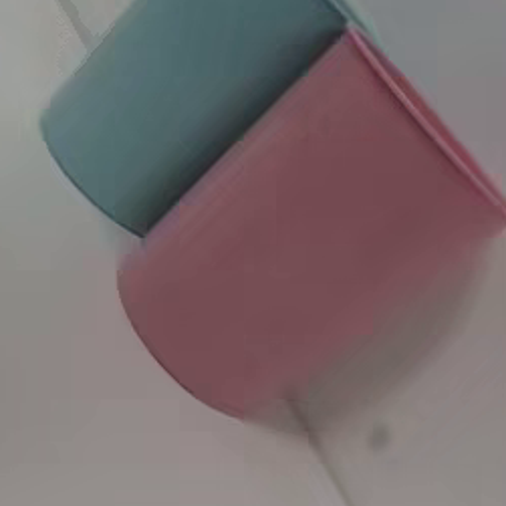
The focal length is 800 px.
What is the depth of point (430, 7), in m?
0.60
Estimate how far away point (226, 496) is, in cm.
47.7
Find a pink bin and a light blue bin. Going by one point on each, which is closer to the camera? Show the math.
Pink bin: at (351, 188), depth ≈ 45.0 cm
Light blue bin: at (236, 15), depth ≈ 52.0 cm
Comparison: 45.0 < 52.0
Answer: pink bin
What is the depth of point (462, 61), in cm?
58.3
